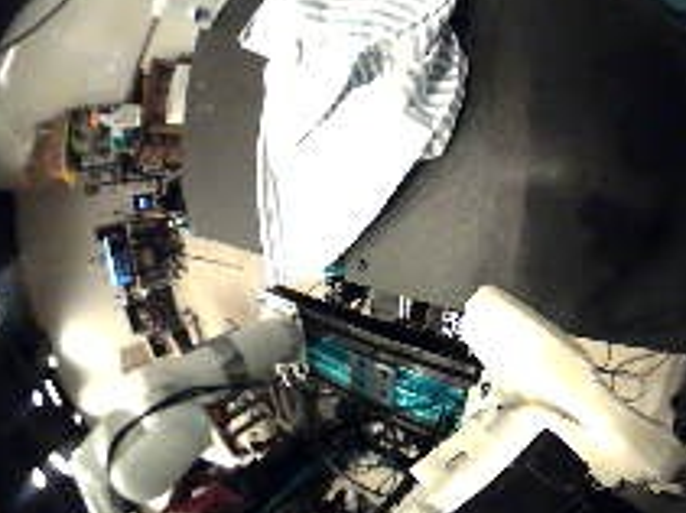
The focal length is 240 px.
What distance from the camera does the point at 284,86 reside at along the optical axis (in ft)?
0.907

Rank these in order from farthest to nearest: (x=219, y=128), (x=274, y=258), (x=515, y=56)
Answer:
(x=219, y=128) > (x=274, y=258) > (x=515, y=56)

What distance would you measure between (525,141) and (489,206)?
0.188 ft

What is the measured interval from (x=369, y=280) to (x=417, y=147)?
14.8cm

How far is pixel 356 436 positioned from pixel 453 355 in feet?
1.419

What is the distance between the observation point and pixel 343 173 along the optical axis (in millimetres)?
231

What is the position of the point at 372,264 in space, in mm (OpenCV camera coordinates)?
(30, 8, 254)

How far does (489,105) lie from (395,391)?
41.5cm

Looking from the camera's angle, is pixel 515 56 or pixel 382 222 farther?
pixel 382 222

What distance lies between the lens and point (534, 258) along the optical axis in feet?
0.485

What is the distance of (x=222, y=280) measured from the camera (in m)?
2.679

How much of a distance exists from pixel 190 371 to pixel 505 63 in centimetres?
55.5

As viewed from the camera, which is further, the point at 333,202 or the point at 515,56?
the point at 333,202

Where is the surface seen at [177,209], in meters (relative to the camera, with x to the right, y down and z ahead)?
(-2.058, -0.556, 2.785)

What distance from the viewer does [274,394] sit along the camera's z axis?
2327 millimetres

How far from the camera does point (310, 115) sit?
237mm

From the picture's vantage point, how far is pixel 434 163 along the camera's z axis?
0.190 metres

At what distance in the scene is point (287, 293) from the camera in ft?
1.754

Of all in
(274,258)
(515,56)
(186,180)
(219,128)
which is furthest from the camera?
(186,180)

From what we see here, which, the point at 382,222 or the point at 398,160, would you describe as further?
the point at 382,222

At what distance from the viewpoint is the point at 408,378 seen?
0.367 meters

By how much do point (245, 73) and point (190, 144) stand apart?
316mm

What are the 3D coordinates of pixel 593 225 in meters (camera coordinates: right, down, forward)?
(0.170, -0.022, 0.114)
